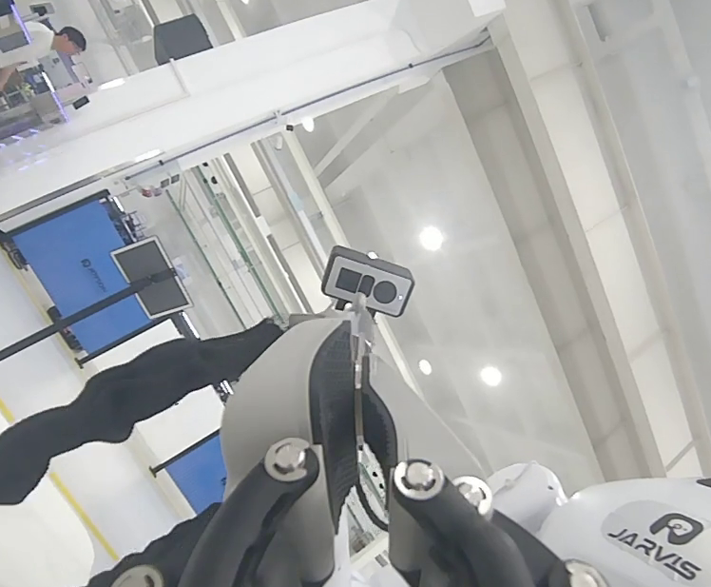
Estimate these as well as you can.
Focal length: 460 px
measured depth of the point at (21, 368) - 125.4 in
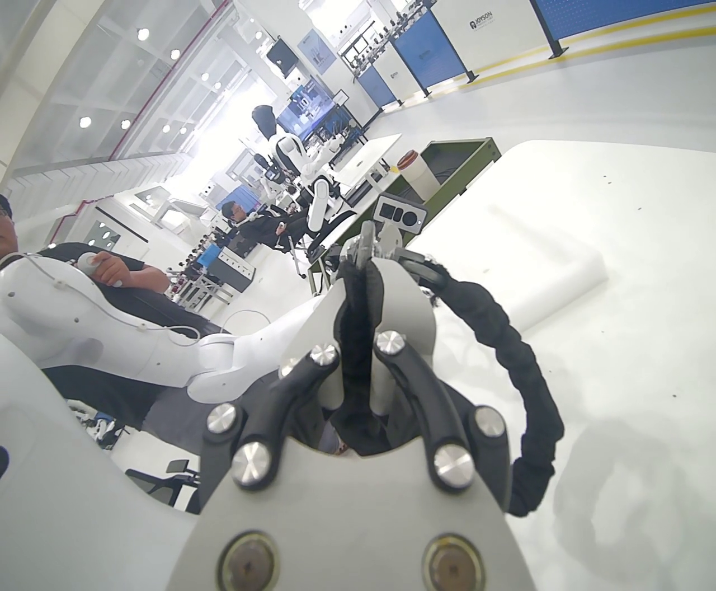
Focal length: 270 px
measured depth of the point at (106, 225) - 196.4 in
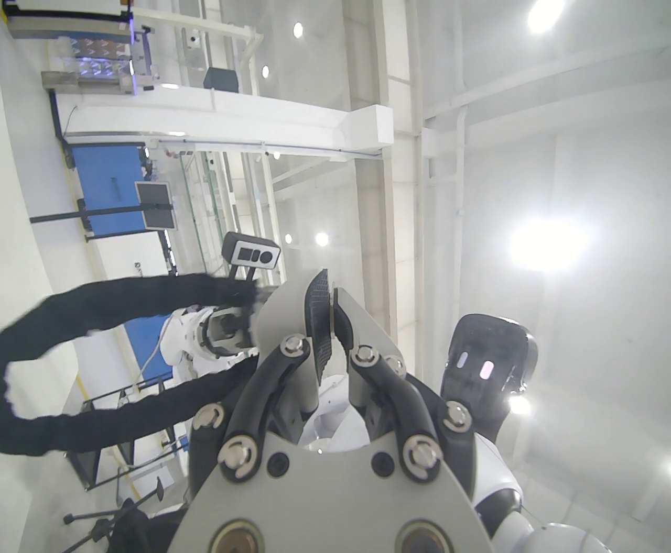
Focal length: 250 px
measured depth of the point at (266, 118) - 154.4 in
